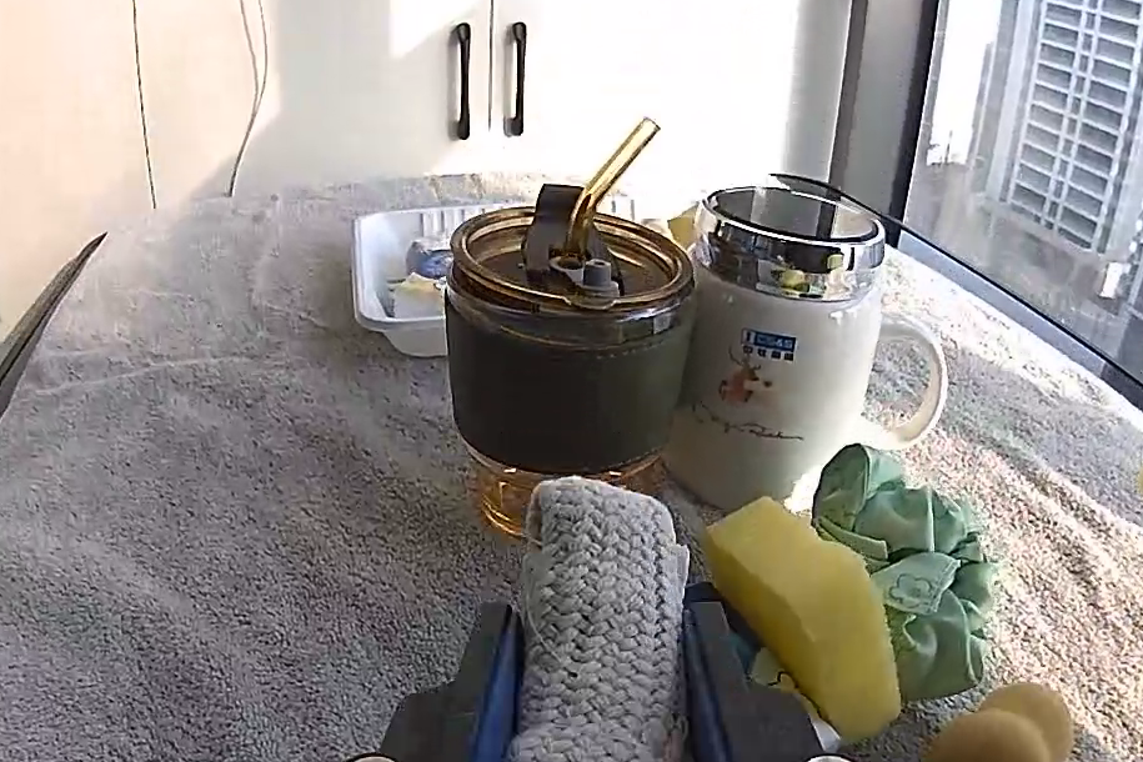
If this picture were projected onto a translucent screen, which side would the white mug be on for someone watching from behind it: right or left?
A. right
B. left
B. left
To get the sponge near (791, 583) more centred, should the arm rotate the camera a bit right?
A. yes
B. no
A. yes
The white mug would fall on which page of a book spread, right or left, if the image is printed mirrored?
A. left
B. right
A. left
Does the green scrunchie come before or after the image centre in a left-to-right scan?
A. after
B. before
A. after
